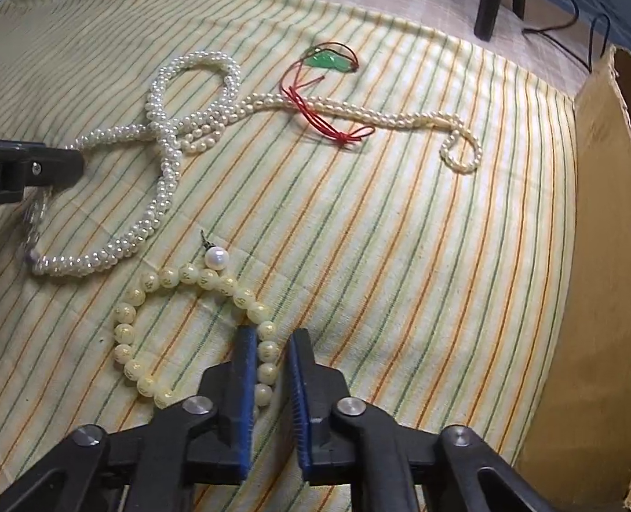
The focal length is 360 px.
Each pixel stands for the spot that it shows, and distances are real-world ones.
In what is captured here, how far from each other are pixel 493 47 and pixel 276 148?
20.5 centimetres

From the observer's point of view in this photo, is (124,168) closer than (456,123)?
Yes

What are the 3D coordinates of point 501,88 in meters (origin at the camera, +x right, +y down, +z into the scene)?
(0.122, -0.103, 0.186)

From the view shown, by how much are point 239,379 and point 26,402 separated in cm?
9.7

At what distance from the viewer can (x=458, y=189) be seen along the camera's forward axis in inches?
5.96

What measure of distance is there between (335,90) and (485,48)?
14.7 cm

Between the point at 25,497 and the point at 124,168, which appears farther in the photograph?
the point at 124,168

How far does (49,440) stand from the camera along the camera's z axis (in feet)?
0.306

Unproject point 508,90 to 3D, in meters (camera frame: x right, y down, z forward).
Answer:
(0.128, -0.103, 0.187)

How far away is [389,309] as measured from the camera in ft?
0.413

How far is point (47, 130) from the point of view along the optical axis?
0.147 meters

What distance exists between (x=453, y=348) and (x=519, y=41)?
273 millimetres

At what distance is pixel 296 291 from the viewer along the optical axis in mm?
125

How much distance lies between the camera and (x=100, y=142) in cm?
14.6

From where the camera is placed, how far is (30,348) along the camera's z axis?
106mm

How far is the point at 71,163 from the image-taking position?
133 millimetres

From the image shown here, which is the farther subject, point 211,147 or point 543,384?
point 211,147
